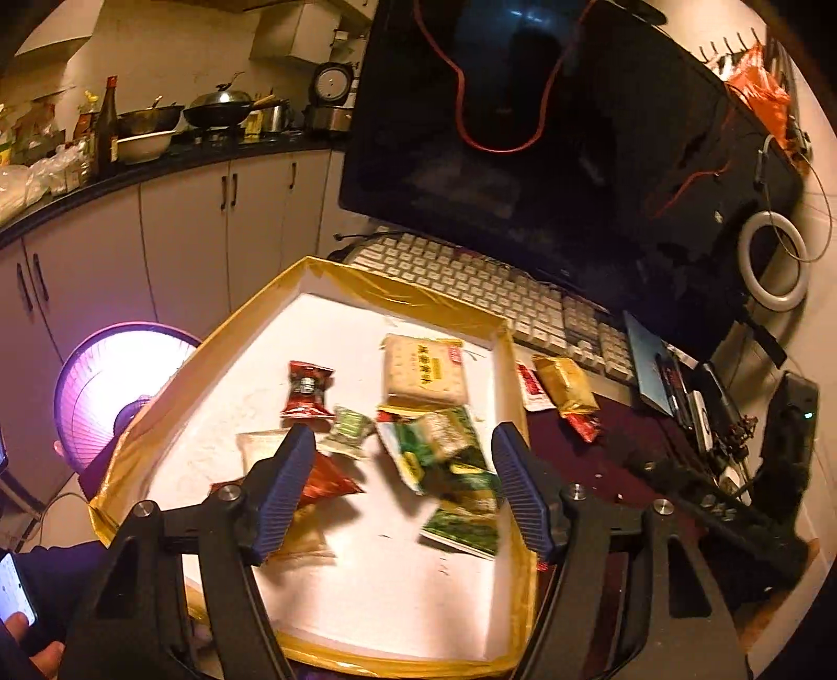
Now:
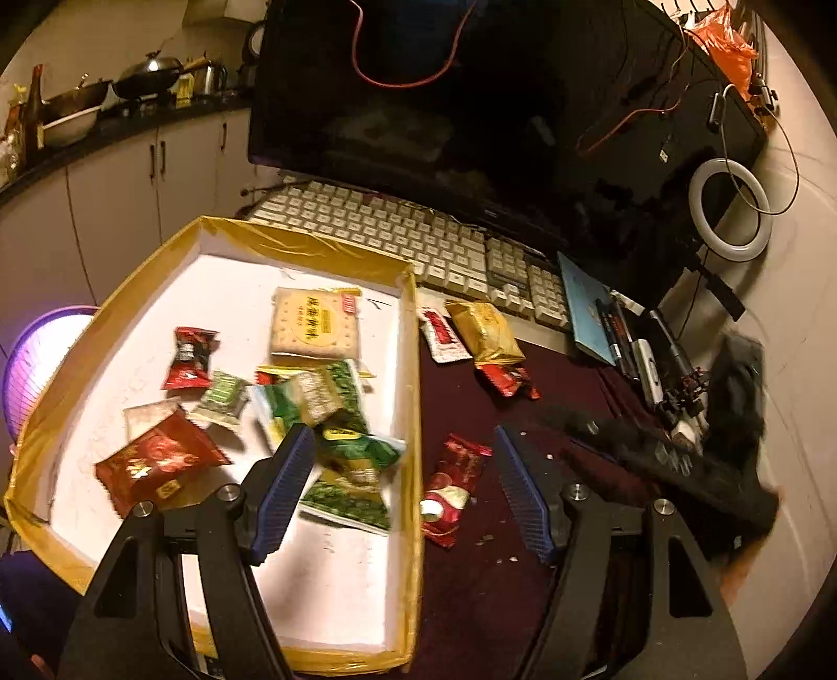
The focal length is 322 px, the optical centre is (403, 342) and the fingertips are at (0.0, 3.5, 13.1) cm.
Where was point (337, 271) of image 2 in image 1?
[437, 322]
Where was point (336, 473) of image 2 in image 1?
[454, 503]
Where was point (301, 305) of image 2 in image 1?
[413, 352]
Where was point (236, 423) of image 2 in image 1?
[363, 456]
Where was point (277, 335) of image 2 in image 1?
[394, 378]
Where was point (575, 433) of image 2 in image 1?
[637, 474]
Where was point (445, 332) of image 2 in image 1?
[533, 384]
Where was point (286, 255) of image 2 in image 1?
[390, 303]
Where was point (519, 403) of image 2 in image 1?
[593, 448]
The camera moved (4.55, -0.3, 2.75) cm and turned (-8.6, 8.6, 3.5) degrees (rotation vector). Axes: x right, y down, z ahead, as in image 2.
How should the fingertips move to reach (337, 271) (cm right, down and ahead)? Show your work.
In image 1: (437, 322)
Lens distortion: small
Corrected for the turn = (437, 322) rotated by (8.6, -8.6, -3.5) degrees = (386, 272)
Disparity in x = 386 − 337 = 49 px
Pixels from centre = 386 − 403 = -17 px
Depth = (focal length × move right − pixels from centre × move ahead) ÷ disparity = (322 × 4.55 − (-17) × 2.75) ÷ 49 = (1465.1 − (-46.75)) ÷ 49 = 1511.85 ÷ 49 = 30.9 cm
Right of the camera ≈ -6.6 cm
Down from the camera ≈ -7.0 cm
From the fingertips = (right, down, depth) − fingertips = (-6.6, -7.0, 30.9) − (0.0, 3.5, 13.1) = (-6.6, -10.5, 17.8) cm
Between the fingers? no
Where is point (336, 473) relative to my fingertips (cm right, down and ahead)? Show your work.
In image 1: (454, 503)
Lens distortion: too large to triangulate
Depth ≈ 16.3 cm
Right of the camera ≈ -3.7 cm
Down from the camera ≈ 7.2 cm
From the fingertips = (right, down, depth) − fingertips = (-3.7, 7.2, 16.3) − (0.0, 3.5, 13.1) = (-3.7, 3.7, 3.2) cm
Between the fingers? no
